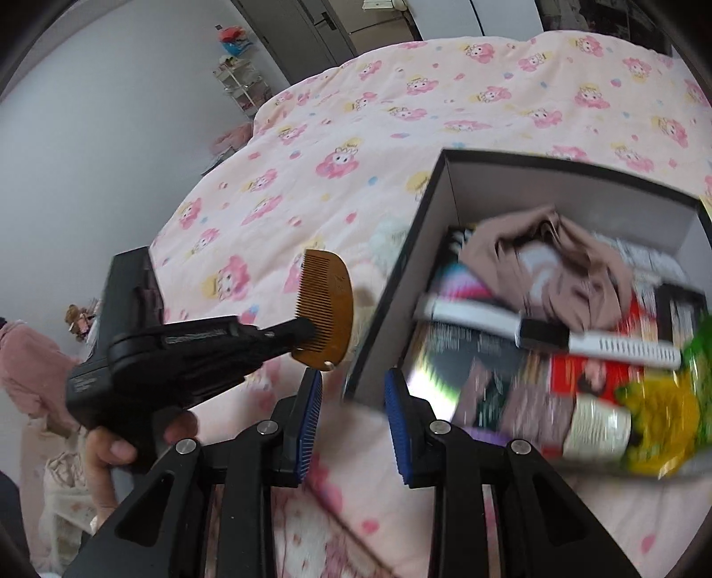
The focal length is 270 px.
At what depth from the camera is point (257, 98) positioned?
5.704 feet

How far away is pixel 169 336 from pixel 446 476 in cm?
12.7

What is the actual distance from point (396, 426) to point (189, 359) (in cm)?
10.1

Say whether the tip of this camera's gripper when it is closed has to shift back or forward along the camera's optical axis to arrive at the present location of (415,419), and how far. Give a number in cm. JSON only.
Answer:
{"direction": "back", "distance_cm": 4.5}

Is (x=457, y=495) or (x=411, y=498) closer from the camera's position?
(x=457, y=495)

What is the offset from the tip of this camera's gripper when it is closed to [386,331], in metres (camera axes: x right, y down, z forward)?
(0.020, -0.019, 0.046)

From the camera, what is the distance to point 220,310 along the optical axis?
1.297 ft

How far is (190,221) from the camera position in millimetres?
574

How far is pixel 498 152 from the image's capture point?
19.4cm

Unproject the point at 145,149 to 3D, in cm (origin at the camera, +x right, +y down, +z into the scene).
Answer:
(-147.2, -110.3, 129.5)

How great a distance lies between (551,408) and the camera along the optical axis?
0.411 feet

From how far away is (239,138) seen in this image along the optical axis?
5.357 feet

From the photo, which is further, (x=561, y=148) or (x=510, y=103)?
(x=510, y=103)

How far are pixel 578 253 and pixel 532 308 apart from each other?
0.06m

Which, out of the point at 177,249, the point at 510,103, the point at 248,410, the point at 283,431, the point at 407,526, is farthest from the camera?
the point at 177,249

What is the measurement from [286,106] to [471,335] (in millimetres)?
1034

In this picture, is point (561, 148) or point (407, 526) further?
point (561, 148)

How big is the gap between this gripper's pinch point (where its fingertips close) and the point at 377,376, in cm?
5.0

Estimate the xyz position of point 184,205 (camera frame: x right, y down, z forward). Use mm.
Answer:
(-448, -264, 597)

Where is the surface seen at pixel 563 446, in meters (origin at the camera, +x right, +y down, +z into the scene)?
(0.125, 0.085, 0.111)

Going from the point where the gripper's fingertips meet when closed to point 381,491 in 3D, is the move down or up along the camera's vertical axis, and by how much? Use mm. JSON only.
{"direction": "down", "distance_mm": 114}

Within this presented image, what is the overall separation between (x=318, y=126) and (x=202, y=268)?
0.46 metres

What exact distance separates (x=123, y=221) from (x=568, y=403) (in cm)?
220.8

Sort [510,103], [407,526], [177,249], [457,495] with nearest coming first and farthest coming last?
[457,495] < [407,526] < [510,103] < [177,249]

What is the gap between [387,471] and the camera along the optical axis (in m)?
0.19

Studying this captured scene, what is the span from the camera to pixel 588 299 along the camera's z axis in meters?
0.14

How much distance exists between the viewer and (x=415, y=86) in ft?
1.71
